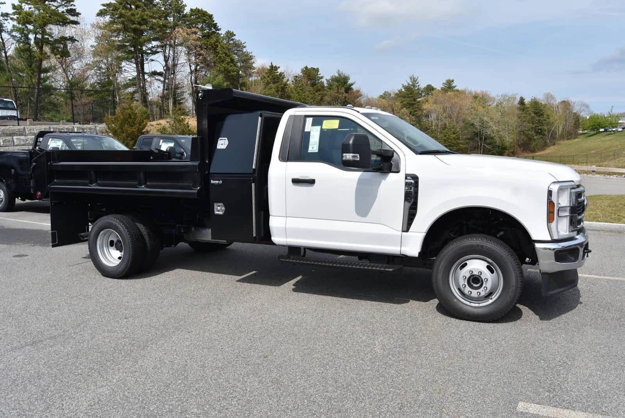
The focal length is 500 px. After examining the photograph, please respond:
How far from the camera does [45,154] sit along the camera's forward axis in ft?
24.7

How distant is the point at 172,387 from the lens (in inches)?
148

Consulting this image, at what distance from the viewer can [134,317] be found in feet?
17.4

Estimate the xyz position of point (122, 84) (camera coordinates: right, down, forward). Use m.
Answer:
(-21.79, -14.25, 57.31)

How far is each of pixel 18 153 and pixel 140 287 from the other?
8722 mm

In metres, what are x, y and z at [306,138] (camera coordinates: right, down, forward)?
(-0.07, -0.82, 5.83)

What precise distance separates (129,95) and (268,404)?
176 ft

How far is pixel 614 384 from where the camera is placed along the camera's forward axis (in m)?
3.75

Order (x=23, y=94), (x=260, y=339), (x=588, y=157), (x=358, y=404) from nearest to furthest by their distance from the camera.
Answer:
(x=358, y=404) < (x=260, y=339) < (x=23, y=94) < (x=588, y=157)

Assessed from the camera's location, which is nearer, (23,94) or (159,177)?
(159,177)

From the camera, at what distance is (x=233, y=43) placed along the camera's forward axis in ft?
216

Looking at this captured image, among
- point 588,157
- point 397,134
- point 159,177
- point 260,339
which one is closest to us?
point 260,339

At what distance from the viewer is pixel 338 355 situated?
4309 mm

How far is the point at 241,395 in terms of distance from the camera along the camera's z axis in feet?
11.9

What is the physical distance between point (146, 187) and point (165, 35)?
2047 inches

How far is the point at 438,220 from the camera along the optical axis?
5.38 meters

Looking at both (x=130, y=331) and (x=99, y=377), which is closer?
(x=99, y=377)

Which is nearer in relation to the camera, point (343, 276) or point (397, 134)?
point (397, 134)

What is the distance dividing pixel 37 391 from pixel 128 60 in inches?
2259

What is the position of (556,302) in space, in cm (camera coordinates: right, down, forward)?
(279, 107, 572)

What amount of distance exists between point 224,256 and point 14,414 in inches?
195

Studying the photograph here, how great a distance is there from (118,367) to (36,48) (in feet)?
169

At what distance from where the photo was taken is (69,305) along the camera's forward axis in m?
5.74
